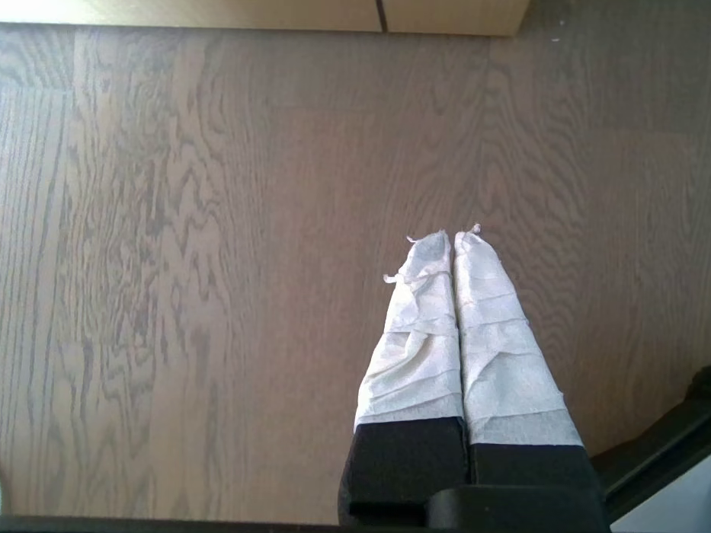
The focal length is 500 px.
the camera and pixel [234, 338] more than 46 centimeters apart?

yep

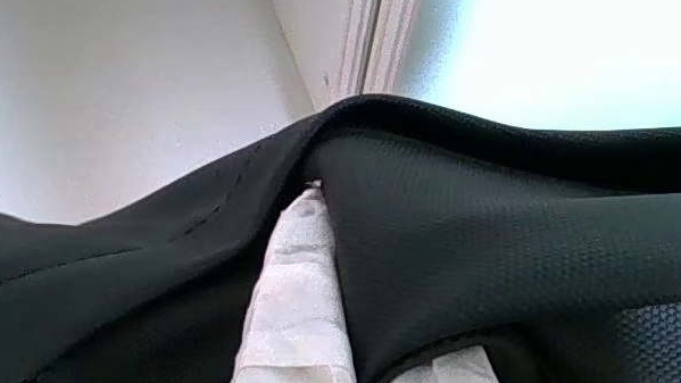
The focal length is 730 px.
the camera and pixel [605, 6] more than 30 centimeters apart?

yep

